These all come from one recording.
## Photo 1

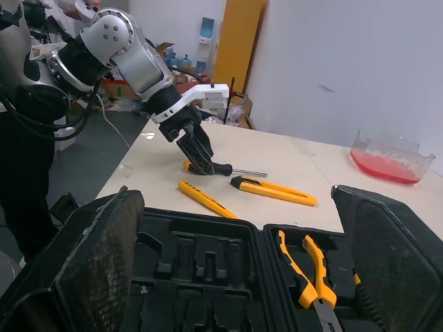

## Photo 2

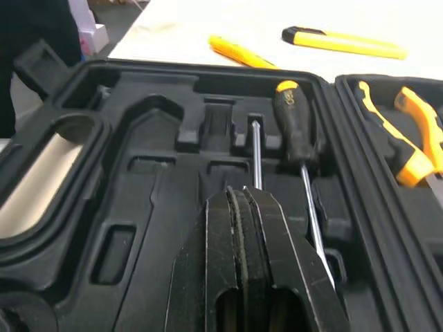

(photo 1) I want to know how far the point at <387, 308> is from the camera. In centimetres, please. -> 6.8 centimetres
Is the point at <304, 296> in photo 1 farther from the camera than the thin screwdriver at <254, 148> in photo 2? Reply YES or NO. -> YES
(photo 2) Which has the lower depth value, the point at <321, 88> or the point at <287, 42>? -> The point at <321, 88>
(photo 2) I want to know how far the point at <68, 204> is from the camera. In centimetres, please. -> 12.5 centimetres
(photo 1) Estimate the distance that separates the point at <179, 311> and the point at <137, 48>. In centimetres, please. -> 30.5 centimetres
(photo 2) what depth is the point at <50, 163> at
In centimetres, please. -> 16.9 centimetres
